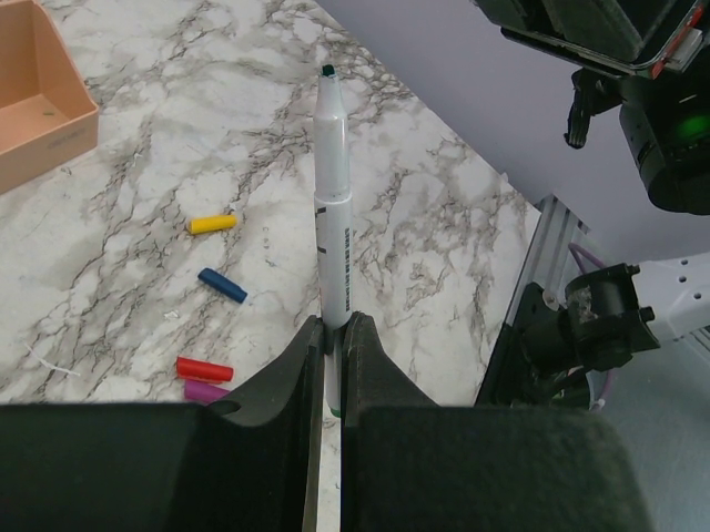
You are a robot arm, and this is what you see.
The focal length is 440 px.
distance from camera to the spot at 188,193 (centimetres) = 38.8
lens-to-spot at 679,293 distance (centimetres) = 37.5
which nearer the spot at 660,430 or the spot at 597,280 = spot at 597,280
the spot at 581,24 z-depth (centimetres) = 11.3
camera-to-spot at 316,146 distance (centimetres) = 9.9
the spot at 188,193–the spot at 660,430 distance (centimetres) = 65.4
